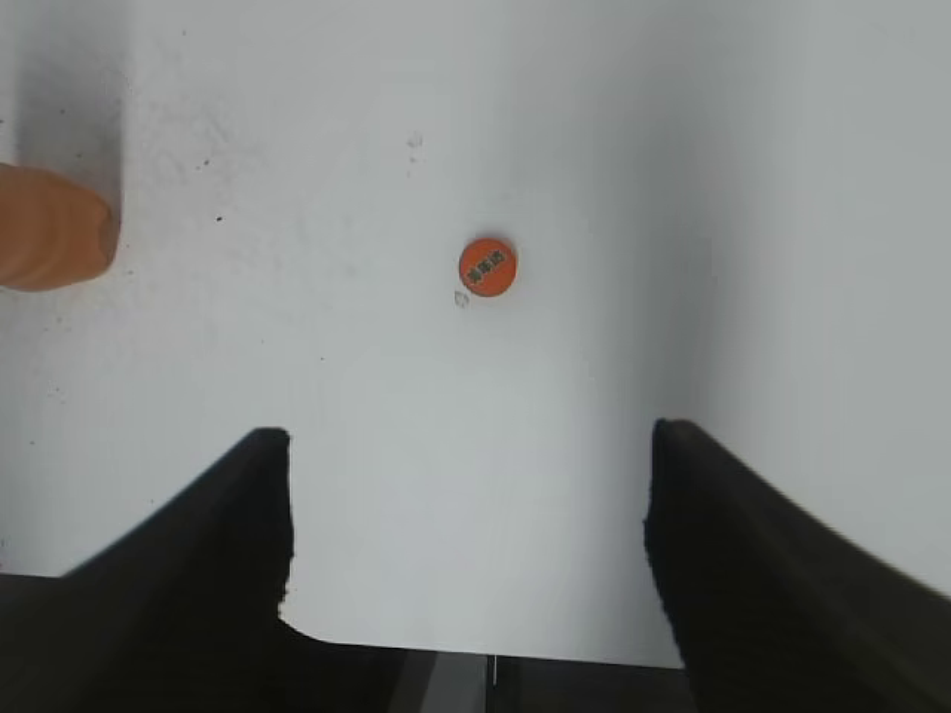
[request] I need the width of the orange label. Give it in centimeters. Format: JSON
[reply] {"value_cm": 2.8}
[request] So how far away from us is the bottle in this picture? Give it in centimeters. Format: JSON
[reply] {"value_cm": 34.0}
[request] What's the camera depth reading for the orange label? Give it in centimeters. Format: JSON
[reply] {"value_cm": 36.3}
